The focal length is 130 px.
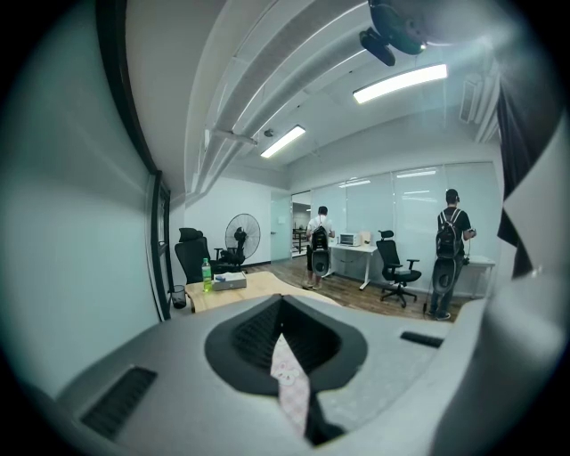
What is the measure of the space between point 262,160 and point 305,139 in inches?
57.18

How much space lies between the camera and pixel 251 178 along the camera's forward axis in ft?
11.621

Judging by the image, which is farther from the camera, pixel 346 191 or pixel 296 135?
pixel 346 191

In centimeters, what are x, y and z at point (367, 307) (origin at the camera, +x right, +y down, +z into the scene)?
(123.4, 117.8, 162.3)

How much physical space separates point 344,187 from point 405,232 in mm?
1657

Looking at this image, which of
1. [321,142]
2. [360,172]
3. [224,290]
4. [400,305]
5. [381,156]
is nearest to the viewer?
[224,290]

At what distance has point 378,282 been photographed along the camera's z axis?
227.9 centimetres

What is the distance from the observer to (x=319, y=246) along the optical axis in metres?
2.250

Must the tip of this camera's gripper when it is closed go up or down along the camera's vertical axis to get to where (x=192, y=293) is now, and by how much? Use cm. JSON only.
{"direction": "down", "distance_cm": 40.4}

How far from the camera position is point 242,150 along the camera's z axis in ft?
9.609

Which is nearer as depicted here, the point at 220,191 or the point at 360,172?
the point at 360,172

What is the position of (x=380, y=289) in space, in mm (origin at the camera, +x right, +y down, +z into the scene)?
(1826, 1167, 2075)

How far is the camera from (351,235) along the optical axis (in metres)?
2.594

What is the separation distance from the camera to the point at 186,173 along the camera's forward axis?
147.2 cm

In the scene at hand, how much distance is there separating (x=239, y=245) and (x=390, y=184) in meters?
3.072

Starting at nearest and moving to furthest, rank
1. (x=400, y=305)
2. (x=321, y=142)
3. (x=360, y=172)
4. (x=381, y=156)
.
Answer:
(x=400, y=305) → (x=381, y=156) → (x=360, y=172) → (x=321, y=142)

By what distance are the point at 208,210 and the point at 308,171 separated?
2.854 meters

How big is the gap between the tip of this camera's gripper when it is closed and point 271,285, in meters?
1.011

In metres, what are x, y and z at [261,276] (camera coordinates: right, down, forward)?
(-0.209, 0.457, 1.213)

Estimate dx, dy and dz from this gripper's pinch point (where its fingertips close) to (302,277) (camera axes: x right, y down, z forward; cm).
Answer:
(41.8, 107.3, 282.4)

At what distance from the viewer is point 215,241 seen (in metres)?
2.982

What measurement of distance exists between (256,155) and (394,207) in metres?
3.492

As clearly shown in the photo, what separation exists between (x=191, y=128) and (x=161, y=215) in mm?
1451

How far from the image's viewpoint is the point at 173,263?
5.670 ft

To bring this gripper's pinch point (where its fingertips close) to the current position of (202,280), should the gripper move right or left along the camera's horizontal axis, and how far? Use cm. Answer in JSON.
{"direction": "left", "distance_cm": 93.1}

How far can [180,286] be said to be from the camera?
158.5cm

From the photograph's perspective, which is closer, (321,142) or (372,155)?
(372,155)
